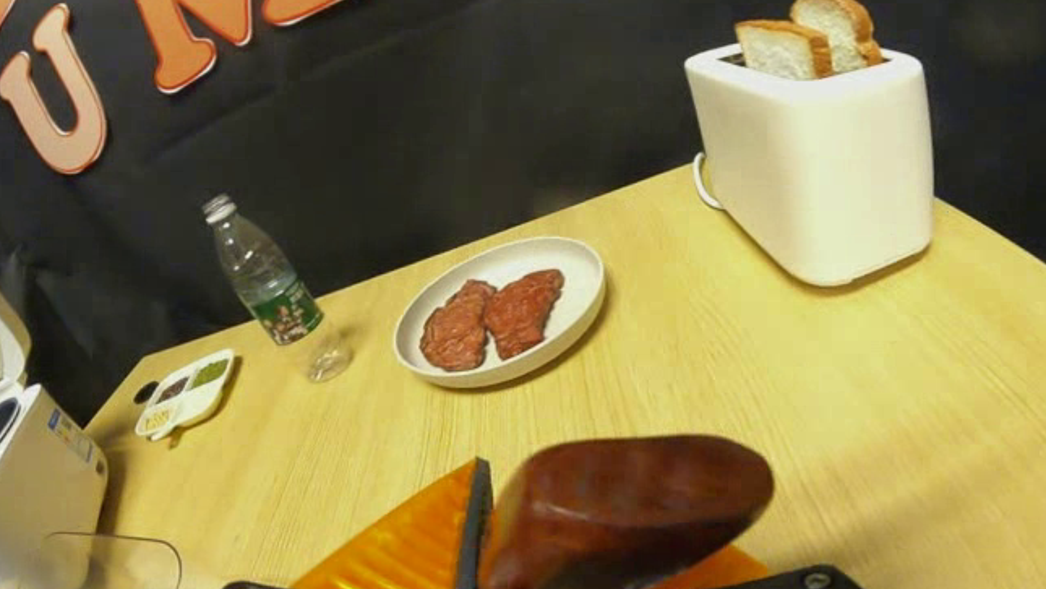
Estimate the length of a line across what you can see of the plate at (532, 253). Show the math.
Actual size: about 20.7 cm
Opposite edges: (402, 364), (602, 264)
Size in pixels = sqrt((602 - 402)^2 + (364 - 264)^2) = 224 px
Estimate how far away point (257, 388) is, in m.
0.549
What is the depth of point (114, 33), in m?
0.592
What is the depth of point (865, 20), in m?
0.253
